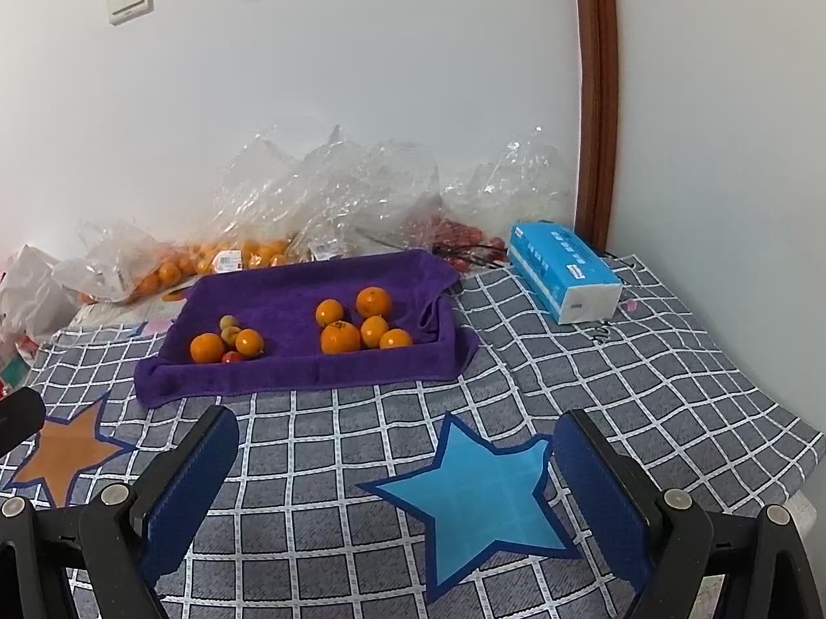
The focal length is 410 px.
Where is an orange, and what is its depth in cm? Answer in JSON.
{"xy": [339, 336], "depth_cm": 41.8}
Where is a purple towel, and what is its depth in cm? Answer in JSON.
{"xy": [276, 300], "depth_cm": 54.4}
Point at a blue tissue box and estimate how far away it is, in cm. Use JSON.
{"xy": [567, 276], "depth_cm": 42.9}
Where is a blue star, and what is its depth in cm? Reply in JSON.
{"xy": [479, 500], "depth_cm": 28.1}
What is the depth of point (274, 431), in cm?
35.8
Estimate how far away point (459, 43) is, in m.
0.57
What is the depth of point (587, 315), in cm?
44.6
